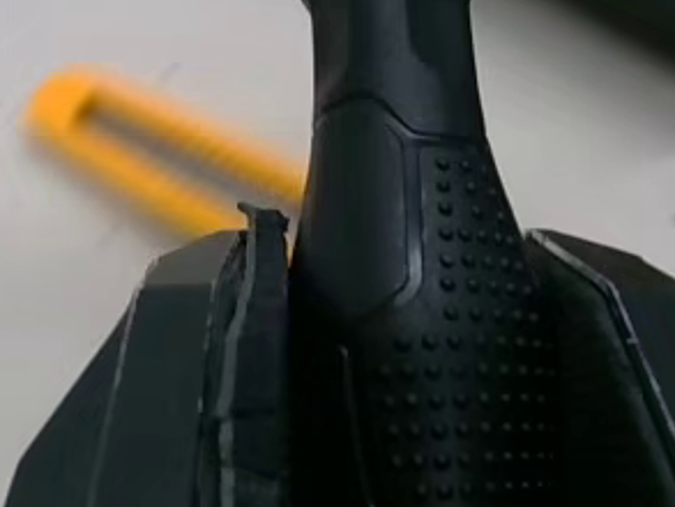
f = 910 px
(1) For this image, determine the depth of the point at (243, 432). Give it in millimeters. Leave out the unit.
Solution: 61
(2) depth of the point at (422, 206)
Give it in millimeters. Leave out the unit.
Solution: 83
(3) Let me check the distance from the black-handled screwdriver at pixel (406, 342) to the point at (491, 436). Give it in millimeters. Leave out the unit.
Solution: 10
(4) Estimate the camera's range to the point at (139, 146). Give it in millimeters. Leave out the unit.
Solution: 275
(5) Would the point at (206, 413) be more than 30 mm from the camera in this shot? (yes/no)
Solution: yes
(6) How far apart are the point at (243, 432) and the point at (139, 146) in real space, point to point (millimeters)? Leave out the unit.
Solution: 225
